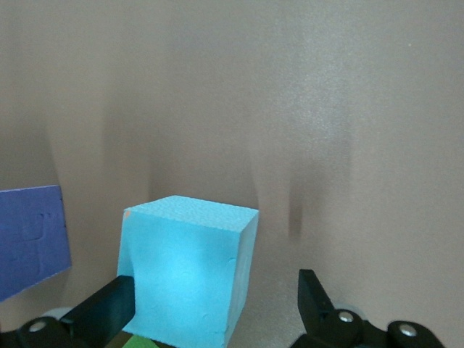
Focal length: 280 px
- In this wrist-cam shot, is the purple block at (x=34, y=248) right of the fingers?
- no
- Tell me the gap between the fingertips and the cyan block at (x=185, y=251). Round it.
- about 4 cm
